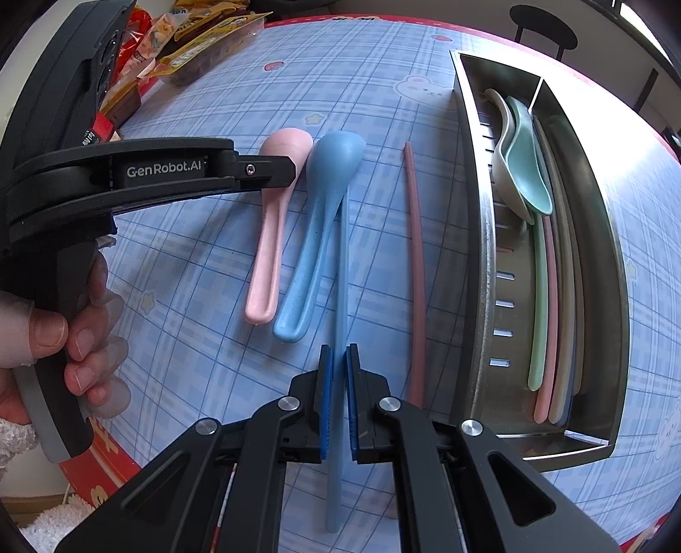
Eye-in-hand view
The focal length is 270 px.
| depth of the spot at (x=217, y=320) | 5.7 inches. |
| the spot at (x=142, y=354) depth (from camera) | 5.7 inches. |
| the spot at (x=429, y=396) range from camera | 4.6 inches. |
| distance camera to the spot at (x=497, y=113) | 6.7 inches. |
| camera range to the spot at (x=513, y=248) | 5.2 inches. |
| farther item, the spot at (x=236, y=64) vs the spot at (x=526, y=369) | The spot at (x=236, y=64). |
| estimated 3D distance, the spot at (x=429, y=396) to the spot at (x=526, y=369) | 2.2 inches. |
